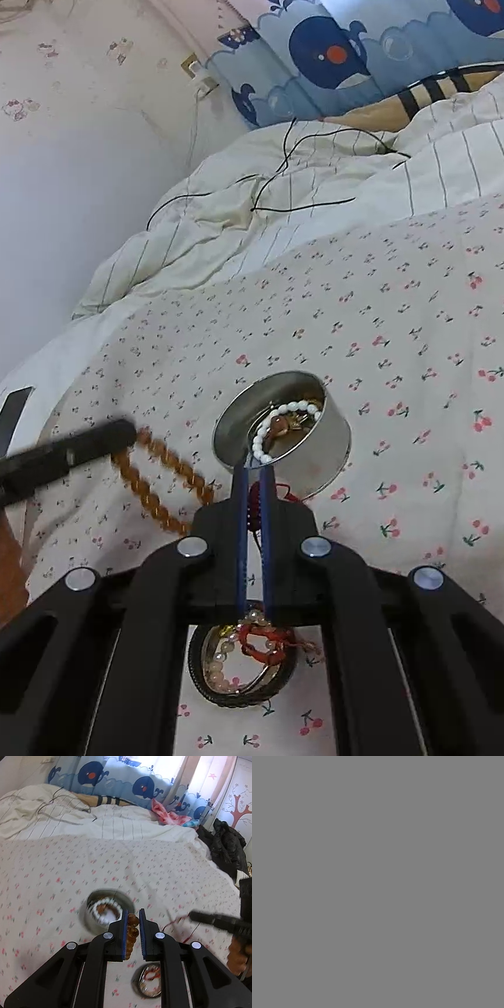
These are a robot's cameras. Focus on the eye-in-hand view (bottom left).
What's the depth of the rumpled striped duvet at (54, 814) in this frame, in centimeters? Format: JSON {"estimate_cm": 50}
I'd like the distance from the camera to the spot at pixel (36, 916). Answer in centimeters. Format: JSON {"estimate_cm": 19}
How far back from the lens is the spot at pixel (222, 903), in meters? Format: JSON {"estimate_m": 0.41}
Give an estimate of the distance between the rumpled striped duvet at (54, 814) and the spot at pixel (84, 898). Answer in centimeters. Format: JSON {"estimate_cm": 56}
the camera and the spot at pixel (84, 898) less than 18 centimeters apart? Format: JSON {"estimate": false}
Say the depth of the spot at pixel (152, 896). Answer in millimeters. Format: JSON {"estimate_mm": 322}
